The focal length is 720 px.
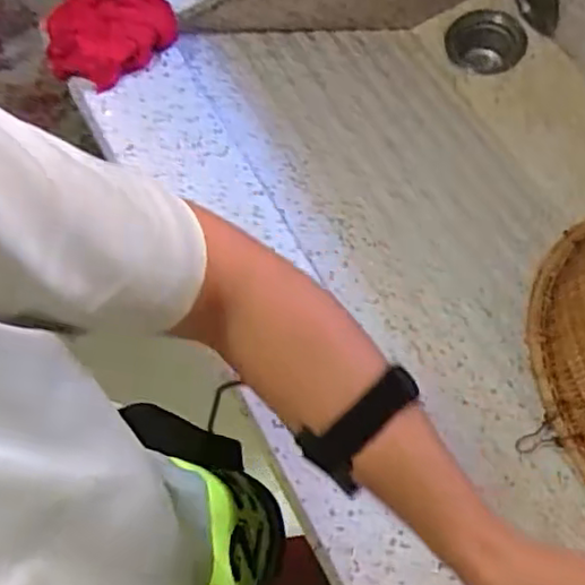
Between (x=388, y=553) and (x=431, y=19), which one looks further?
(x=431, y=19)

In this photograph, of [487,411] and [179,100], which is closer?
[487,411]

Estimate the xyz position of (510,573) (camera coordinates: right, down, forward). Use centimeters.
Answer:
(11.4, 14.7, 36.9)

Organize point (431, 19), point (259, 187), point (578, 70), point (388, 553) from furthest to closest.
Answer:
point (431, 19)
point (578, 70)
point (259, 187)
point (388, 553)

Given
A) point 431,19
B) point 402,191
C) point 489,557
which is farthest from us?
point 431,19

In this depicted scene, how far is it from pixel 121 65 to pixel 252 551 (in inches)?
19.36

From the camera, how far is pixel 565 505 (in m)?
0.598

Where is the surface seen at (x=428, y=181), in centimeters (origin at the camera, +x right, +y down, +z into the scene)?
(15.2, -12.4, 80.7)

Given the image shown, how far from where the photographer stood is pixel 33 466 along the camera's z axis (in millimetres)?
287

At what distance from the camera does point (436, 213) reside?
78.7 cm

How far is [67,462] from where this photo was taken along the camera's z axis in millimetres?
308

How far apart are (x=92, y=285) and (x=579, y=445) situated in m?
0.491

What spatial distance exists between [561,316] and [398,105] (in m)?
0.326

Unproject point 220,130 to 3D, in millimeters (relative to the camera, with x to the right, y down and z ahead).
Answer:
(-71, -159, 722)

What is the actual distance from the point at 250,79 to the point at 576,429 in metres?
0.496

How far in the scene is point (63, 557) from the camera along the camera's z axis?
0.998 ft

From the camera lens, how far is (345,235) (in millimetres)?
713

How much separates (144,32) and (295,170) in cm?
20.5

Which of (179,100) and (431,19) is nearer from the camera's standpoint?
(179,100)

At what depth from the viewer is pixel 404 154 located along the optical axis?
0.820 meters

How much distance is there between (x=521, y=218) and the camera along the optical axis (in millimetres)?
825

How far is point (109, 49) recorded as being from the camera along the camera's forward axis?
2.435 ft

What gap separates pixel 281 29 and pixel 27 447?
2.267 feet
